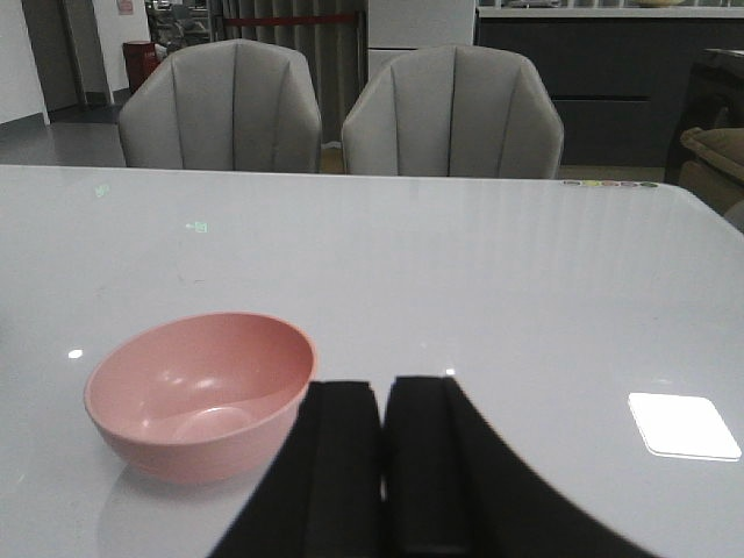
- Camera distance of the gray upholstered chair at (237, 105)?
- From where the picture was taken, the gray upholstered chair at (237, 105) is about 1310 millimetres away.
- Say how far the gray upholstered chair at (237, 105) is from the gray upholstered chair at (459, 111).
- The straight-line distance between the gray upholstered chair at (237, 105) and the gray upholstered chair at (459, 111) is 505 millimetres.
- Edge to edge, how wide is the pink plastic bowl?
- The width of the pink plastic bowl is 124 millimetres.
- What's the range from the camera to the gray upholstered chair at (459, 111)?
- From where the picture was taken, the gray upholstered chair at (459, 111) is about 1221 millimetres away.
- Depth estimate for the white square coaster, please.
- The camera is separated from the white square coaster by 378 millimetres.
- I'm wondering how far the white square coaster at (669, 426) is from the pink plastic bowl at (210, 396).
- The Euclidean distance from the pink plastic bowl at (210, 396) to the white square coaster at (669, 426) measures 303 millimetres.
